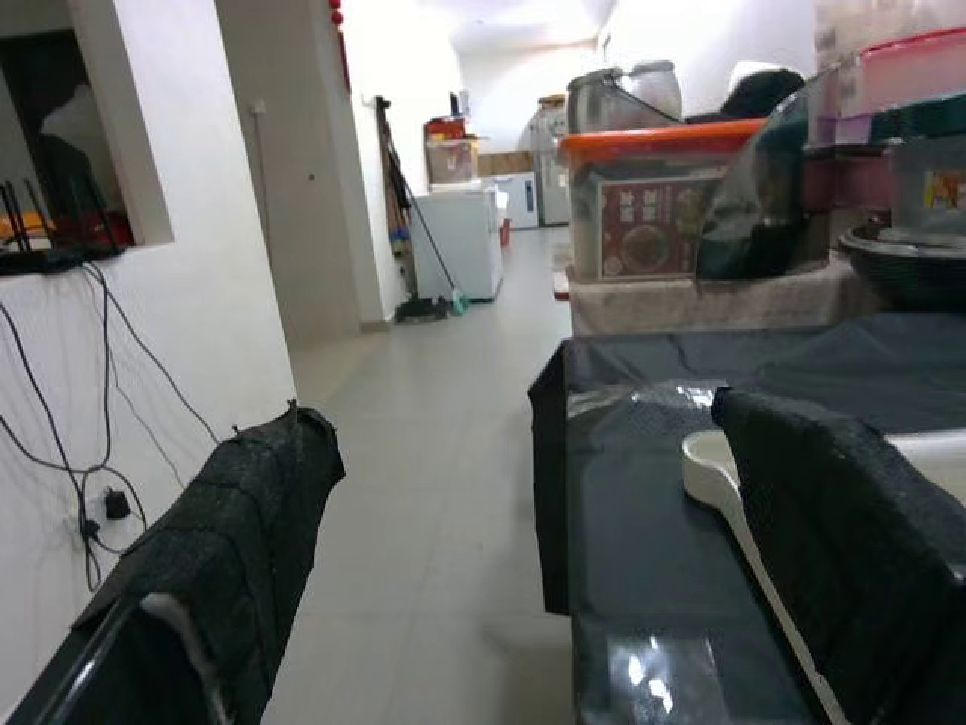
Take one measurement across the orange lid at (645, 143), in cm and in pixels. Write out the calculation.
Physical span ≈ 31.1 cm
Endpoints: (565, 150), (752, 134)
Span in pixels = sqrt((752 - 565)^2 + (150 - 134)^2) = 188 px
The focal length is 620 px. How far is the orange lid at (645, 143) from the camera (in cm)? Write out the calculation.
Depth = focal length * physical span / span in pixels = 620 * 31.1 / 188 = 102.6 cm
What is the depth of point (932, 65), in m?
0.95
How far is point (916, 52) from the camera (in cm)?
95.2
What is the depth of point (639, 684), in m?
0.30
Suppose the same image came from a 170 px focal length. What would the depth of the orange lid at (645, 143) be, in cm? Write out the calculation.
Depth = focal length * physical span / span in pixels = 170 * 31.1 / 188 = 28.1 cm
